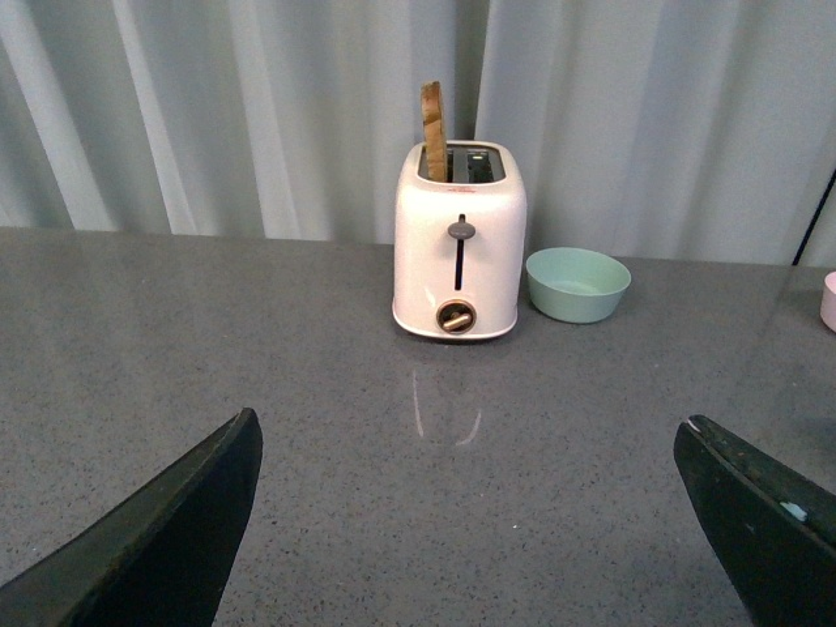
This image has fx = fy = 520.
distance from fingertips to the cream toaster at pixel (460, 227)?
around 36.9cm
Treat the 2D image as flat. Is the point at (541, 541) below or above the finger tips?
below
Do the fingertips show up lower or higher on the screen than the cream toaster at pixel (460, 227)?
lower
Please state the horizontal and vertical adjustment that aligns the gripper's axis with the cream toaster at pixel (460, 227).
right by 2.9cm and down by 8.8cm
